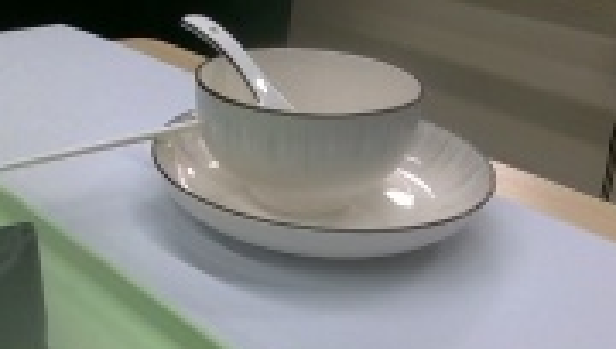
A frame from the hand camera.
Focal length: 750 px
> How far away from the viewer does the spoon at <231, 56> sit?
0.393 m.
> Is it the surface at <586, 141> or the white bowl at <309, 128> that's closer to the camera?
The white bowl at <309, 128>.
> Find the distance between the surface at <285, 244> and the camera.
0.330 m.
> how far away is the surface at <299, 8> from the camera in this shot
2.029 m.
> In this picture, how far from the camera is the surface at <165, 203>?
0.394 m.
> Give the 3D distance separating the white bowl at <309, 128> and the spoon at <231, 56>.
0.088 m.
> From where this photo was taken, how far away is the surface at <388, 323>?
0.310 m.
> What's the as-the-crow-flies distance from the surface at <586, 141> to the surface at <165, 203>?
1.363 m.
